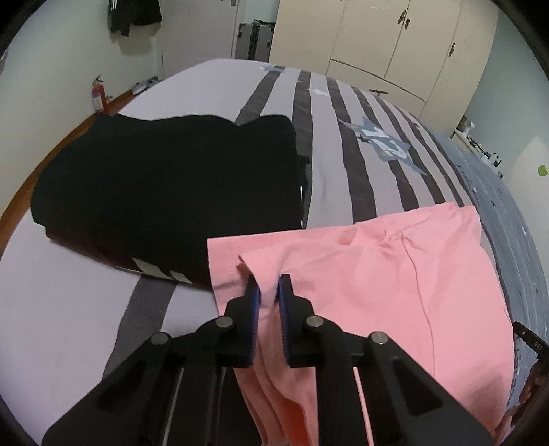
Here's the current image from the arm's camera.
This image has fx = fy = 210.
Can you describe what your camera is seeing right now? My gripper is over a pink cloth item next to a folded black one on a striped bed, with cream cupboard doors in the background.
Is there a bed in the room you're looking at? Yes, there is.
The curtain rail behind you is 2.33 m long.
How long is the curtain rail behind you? The curtain rail behind me is 2.33 m long.
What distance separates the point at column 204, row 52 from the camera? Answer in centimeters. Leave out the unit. 141
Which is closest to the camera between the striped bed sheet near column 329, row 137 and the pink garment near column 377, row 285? pink garment
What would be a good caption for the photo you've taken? A robot gripper handles laundry on a bed.
